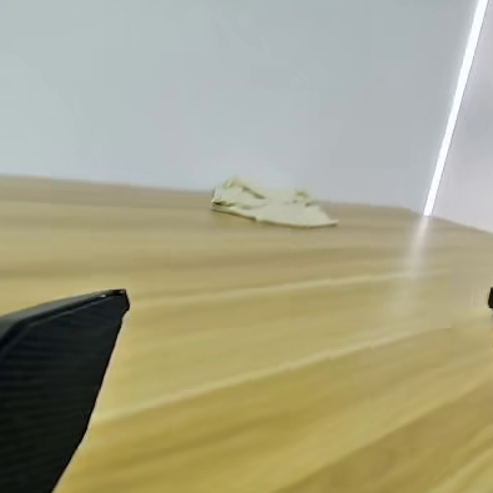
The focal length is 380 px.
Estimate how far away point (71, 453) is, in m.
0.075
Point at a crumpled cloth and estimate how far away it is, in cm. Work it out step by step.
Pixel: (268, 205)
Endpoints: (212, 192), (329, 216)
Size in the image = √((329 - 212)² + (216 - 192)²) = 119 px
True size ≈ 22.1 cm
Depth = focal length · true size / size in the image = 380 · 22.1 / 119 = 70.6 cm
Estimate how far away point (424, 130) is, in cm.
97.5
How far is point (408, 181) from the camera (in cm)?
101.1
